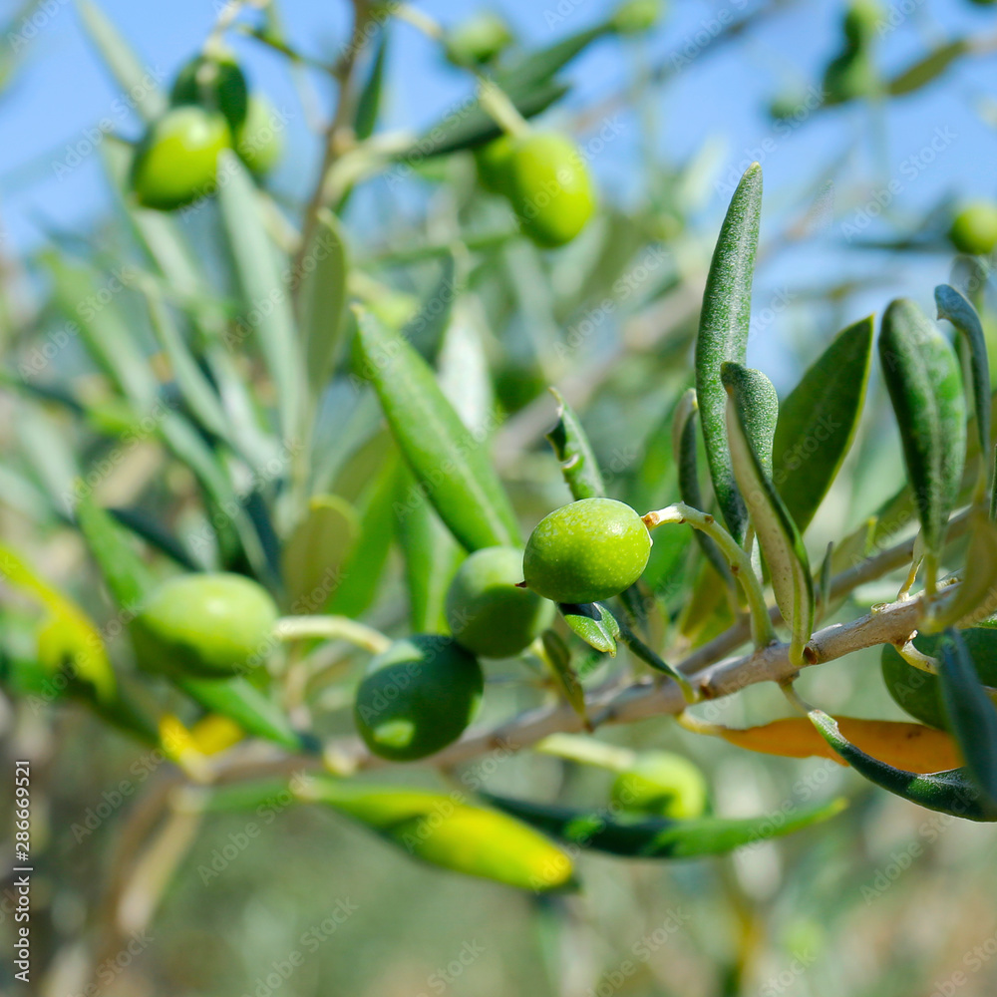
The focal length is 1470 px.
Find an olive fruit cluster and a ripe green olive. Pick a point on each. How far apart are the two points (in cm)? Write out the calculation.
Olive fruit cluster: pixel (201, 135), depth ≈ 28.7 cm
Ripe green olive: pixel (205, 625), depth ≈ 23.3 cm
Gap in the image plane ≈ 9.2 cm
Depth gap = 28.7 - 23.3 = 5.4 cm
Straight-line distance = sqrt(gap in the image plane^2 + depth gap^2) = sqrt(9.2^2 + 5.4^2) = 10.7 cm
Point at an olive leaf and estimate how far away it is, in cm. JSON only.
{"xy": [726, 336], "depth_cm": 19.3}
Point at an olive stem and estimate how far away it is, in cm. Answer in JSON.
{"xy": [733, 560], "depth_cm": 19.1}
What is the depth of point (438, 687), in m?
0.21
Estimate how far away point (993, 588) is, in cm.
17.4
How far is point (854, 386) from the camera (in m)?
0.20
